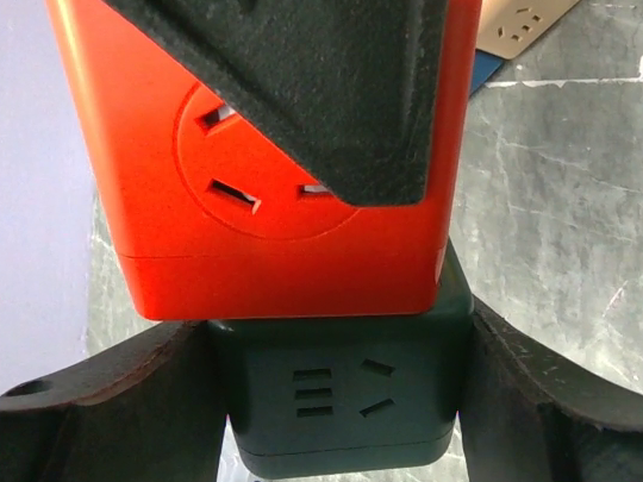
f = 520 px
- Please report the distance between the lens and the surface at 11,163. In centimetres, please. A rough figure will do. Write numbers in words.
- Fifty-seven centimetres
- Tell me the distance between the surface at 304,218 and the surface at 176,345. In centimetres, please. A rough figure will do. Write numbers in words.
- Four centimetres
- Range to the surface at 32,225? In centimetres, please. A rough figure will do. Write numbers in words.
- Sixty centimetres
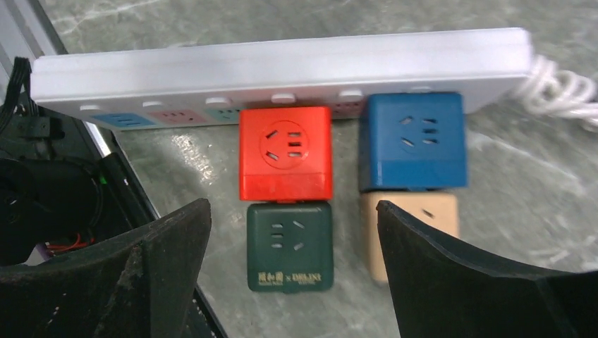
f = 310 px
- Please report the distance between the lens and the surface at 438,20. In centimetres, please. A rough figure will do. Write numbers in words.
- Twenty-five centimetres
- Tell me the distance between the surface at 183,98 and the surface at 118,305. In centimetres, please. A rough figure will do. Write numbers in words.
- Fourteen centimetres
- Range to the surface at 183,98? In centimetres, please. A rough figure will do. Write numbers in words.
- Nineteen centimetres
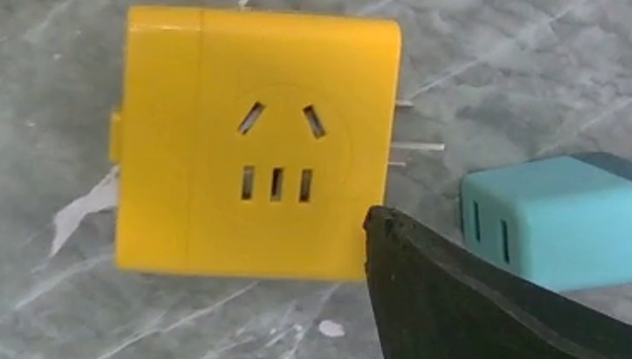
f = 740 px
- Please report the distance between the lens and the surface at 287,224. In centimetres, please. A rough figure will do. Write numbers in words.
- Seventeen centimetres
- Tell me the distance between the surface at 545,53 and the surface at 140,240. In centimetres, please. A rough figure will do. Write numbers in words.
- Fourteen centimetres
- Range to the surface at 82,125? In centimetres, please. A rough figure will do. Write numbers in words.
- Twenty-one centimetres
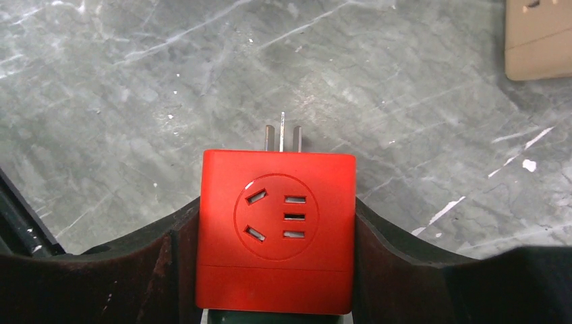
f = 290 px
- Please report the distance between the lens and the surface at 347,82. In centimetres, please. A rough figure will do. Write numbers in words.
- Seventeen centimetres
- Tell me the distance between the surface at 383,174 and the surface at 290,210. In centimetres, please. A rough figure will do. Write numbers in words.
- Eight centimetres
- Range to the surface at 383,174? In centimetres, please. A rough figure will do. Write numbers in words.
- Seventeen centimetres
